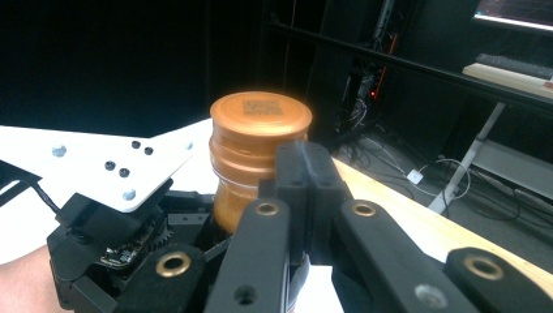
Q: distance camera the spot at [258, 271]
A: Maybe 0.05 metres.
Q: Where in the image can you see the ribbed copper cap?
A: [260, 123]
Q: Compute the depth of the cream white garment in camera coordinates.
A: This photo doesn't show any cream white garment.
